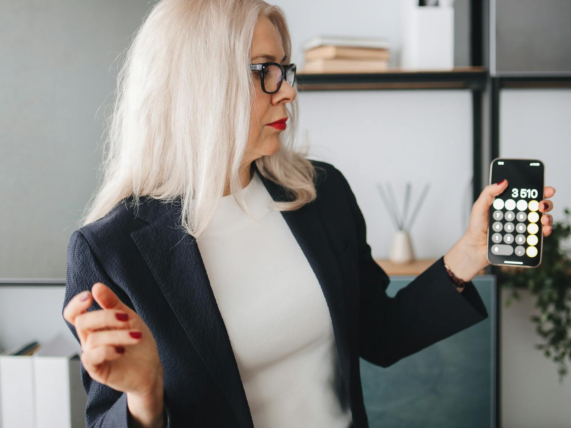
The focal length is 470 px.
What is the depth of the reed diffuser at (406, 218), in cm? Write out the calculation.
Edges: (407, 182), (412, 262)
Physical size: about 27.4 cm
Apparent size = sqrt((412 - 407)^2 + (262 - 182)^2) = 80 px
Depth = focal length * physical size / apparent size = 470 * 27.4 / 80 = 161.0 cm
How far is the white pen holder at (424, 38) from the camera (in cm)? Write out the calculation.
Edges: (427, 6), (427, 70)
Physical size: about 19.3 cm
Apparent size = 70 - 6 = 64 px
Depth = focal length * physical size / apparent size = 470 * 19.3 / 64 = 141.7 cm
